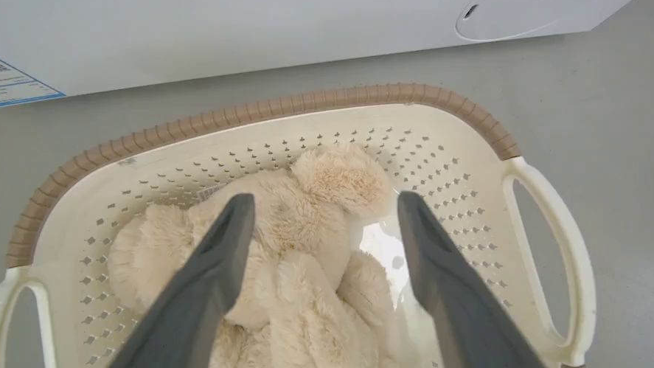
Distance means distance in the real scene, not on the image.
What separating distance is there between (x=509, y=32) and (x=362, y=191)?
21.9cm

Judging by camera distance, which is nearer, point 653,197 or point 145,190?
point 145,190

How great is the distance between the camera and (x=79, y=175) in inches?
8.21

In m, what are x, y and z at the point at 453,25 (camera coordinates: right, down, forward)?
(0.110, -0.140, 0.314)

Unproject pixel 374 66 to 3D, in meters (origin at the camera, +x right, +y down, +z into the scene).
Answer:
(0.049, -0.124, 0.378)

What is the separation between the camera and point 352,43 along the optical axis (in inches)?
12.66

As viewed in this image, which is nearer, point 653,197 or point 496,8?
point 496,8

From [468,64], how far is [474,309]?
37.4cm

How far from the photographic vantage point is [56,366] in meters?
0.212

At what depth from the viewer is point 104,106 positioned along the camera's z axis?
1.216 ft

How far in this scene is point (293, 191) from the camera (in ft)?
0.851

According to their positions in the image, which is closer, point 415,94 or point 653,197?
point 415,94

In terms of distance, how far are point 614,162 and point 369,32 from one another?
0.978 feet

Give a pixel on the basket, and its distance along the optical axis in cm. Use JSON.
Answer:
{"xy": [278, 108], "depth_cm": 21.2}

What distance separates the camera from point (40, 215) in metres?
0.205

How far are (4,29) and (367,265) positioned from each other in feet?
0.991

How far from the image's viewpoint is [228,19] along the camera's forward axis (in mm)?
262

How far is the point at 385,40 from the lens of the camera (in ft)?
1.072
